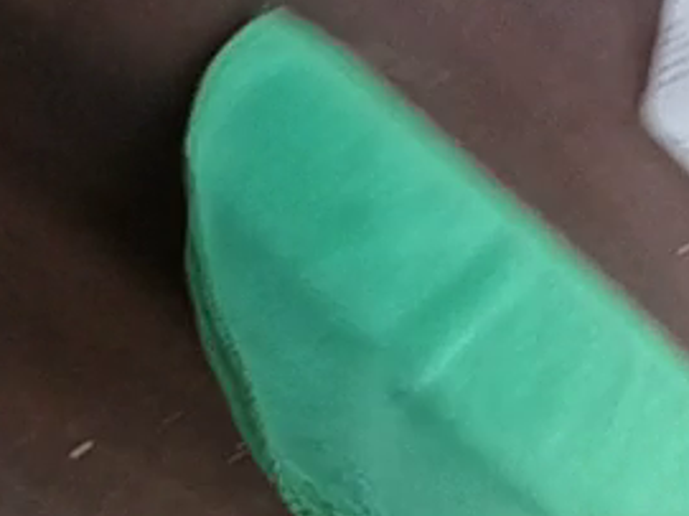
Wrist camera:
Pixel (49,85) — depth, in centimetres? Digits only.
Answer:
24.9
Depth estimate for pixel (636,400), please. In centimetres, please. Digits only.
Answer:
38.3
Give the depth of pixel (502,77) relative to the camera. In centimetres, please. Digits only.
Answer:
36.9
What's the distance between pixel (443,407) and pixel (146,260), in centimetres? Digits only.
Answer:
11.9
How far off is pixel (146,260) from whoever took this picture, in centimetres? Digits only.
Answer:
26.5
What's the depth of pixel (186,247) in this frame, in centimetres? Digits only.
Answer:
27.1
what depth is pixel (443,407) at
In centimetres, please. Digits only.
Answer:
30.7
